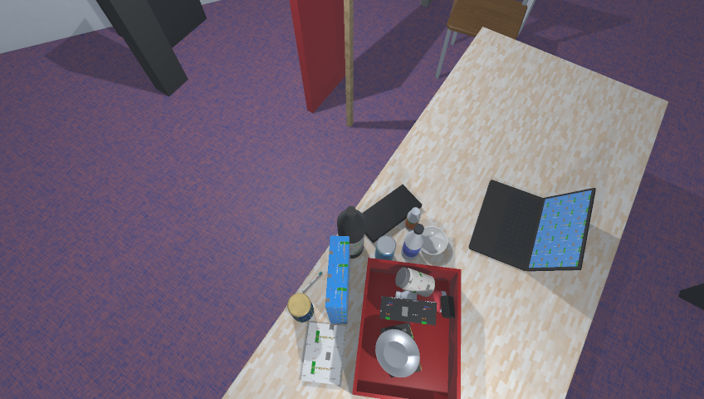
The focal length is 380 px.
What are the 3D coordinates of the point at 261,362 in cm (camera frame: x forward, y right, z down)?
(122.0, -28.8, 51.8)

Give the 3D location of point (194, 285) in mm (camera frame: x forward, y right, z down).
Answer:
(2167, -886, 484)

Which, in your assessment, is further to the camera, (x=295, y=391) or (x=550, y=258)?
(x=550, y=258)

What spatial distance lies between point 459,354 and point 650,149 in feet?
3.98

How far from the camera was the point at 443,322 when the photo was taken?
4.173 ft

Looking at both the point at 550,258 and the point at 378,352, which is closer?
the point at 378,352

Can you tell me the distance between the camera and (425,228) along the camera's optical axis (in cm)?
139.3

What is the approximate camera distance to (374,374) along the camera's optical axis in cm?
120.2

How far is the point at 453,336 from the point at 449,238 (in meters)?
0.36

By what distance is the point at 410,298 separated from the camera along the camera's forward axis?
124.2 centimetres

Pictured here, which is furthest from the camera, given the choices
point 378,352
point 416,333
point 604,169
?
point 604,169

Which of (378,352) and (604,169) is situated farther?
(604,169)

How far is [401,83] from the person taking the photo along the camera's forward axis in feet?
9.29

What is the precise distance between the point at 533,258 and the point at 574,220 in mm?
182

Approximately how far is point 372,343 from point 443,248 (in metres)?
0.41

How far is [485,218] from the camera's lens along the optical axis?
1.43 m

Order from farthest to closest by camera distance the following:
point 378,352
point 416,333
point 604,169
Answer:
point 604,169
point 416,333
point 378,352

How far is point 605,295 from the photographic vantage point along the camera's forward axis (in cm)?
213.6

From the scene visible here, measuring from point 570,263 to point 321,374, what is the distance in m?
0.85

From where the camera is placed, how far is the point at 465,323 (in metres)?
1.27

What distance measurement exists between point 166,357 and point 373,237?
1.39 metres

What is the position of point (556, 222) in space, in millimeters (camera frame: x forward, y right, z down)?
(1350, 718, 80)

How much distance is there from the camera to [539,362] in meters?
1.22
